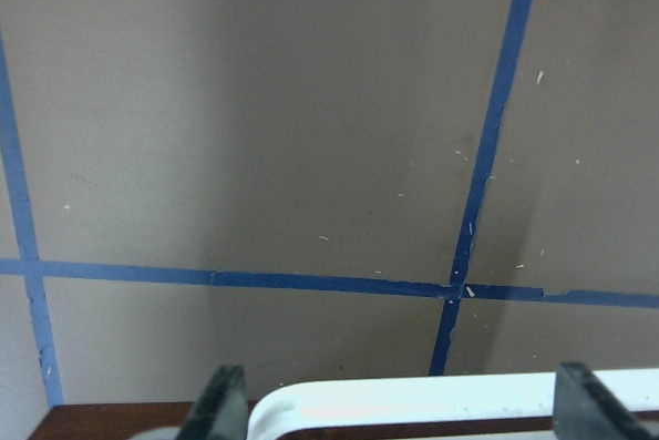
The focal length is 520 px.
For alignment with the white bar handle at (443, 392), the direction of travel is right.
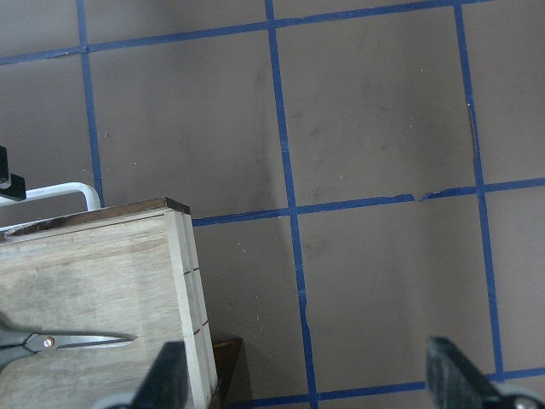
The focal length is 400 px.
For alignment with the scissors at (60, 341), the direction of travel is left.
